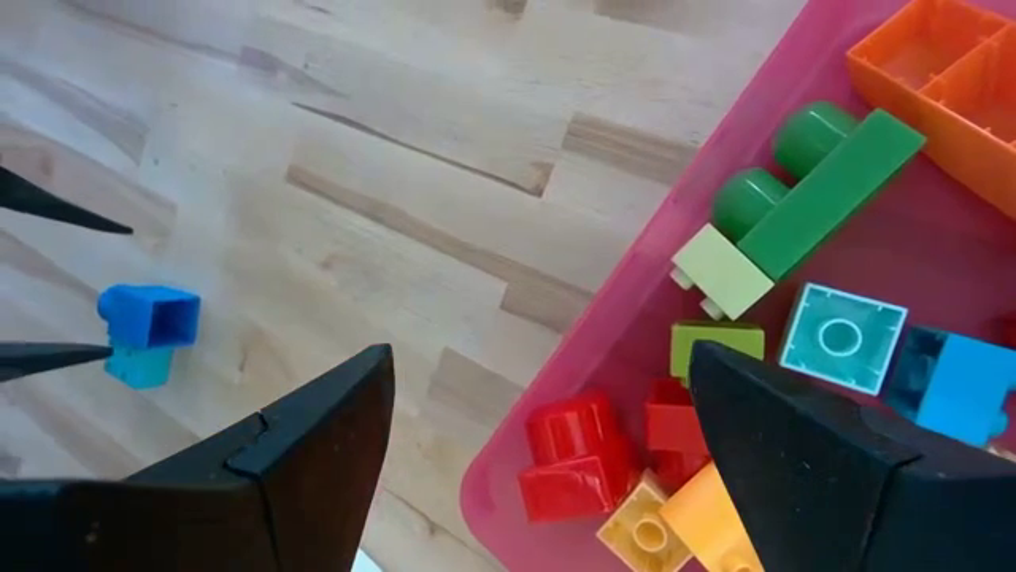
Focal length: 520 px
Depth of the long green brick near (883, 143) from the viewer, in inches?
6.7

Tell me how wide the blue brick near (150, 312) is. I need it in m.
0.039

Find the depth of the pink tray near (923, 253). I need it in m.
0.192

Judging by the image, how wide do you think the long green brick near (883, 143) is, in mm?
19

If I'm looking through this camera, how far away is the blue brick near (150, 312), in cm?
30.6

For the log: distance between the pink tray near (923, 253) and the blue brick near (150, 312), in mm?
387

